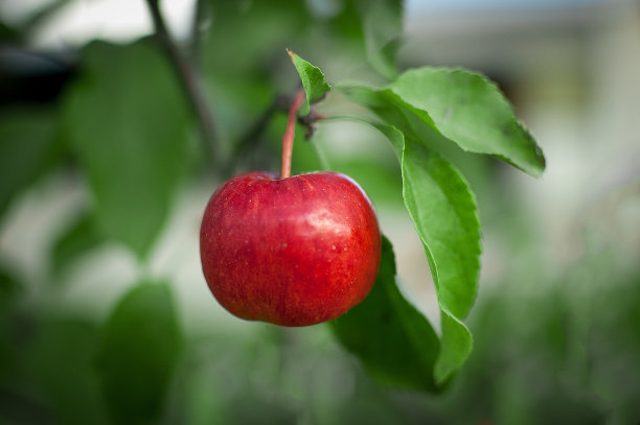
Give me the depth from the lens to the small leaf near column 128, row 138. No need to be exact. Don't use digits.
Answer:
three hundred sixty-four millimetres
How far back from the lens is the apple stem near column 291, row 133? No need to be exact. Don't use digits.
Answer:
two hundred sixty-three millimetres
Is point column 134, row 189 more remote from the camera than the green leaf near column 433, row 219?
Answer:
yep
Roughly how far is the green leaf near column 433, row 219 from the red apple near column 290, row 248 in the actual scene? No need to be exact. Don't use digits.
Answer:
forty-four millimetres
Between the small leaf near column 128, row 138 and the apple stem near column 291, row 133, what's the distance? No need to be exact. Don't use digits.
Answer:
one hundred twenty-five millimetres
